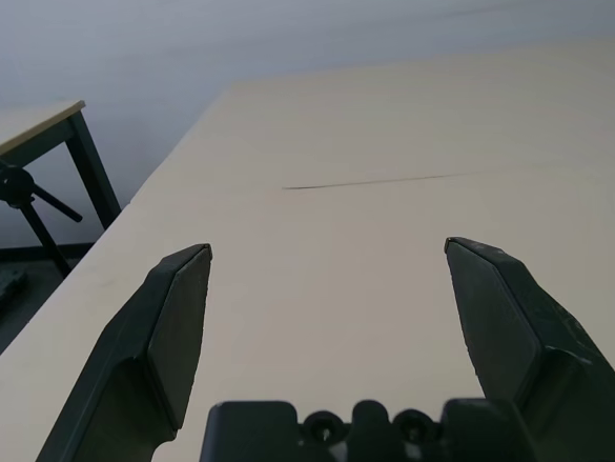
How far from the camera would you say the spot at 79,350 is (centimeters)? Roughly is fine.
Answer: about 29 cm
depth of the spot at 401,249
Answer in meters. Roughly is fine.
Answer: about 0.34 m
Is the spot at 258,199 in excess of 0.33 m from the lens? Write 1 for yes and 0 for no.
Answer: 1
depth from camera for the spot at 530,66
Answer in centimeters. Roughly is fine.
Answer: about 74 cm
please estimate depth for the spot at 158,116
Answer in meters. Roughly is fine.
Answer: about 1.41 m
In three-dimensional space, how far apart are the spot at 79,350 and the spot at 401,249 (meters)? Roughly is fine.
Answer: about 0.26 m
